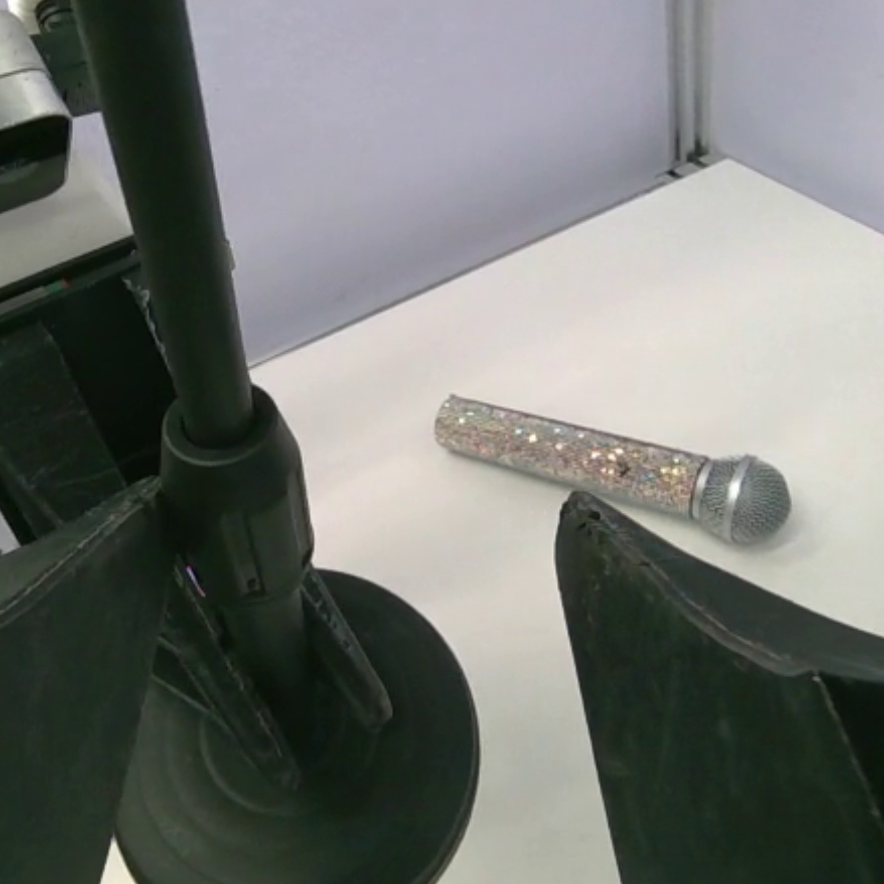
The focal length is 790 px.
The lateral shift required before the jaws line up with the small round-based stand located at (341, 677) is 6mm left.
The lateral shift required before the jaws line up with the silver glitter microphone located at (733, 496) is 200mm right.
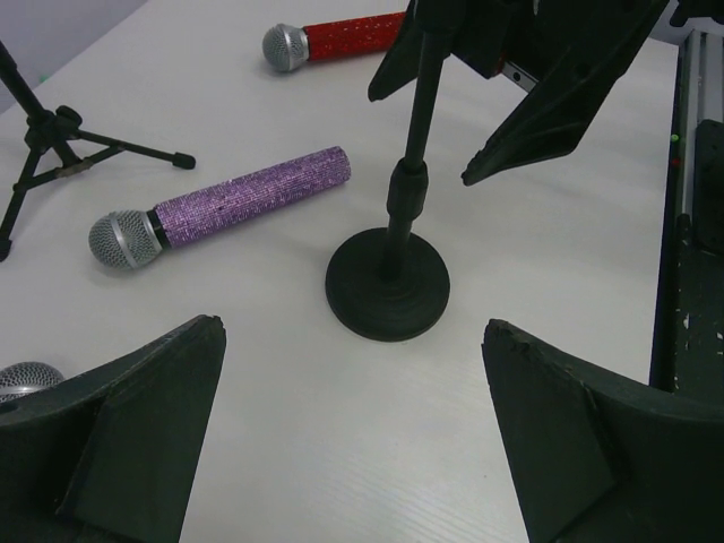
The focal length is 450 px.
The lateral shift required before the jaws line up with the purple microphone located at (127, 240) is 186mm left.
